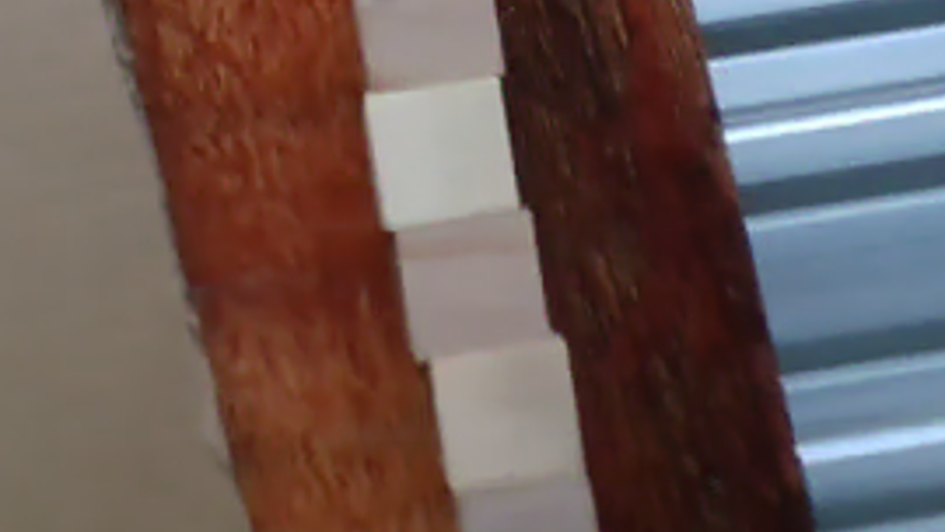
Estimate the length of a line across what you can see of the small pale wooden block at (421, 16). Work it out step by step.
Real span ≈ 3.0 cm
Edge pixels: (357, 26), (496, 6)
Apparent span = √((496 − 357)² + (26 − 6)²) = 140 px
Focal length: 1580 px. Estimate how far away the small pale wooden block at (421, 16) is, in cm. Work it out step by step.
Distance from the camera = focal length × real span ÷ apparent span = 1580 × 3.0 ÷ 140 = 33.9 cm
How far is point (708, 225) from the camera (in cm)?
37.7
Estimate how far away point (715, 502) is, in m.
0.377
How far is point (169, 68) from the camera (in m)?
0.365
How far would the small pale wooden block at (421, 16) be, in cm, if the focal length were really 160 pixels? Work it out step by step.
Distance from the camera = focal length × real span ÷ apparent span = 160 × 3.0 ÷ 140 = 3.4 cm
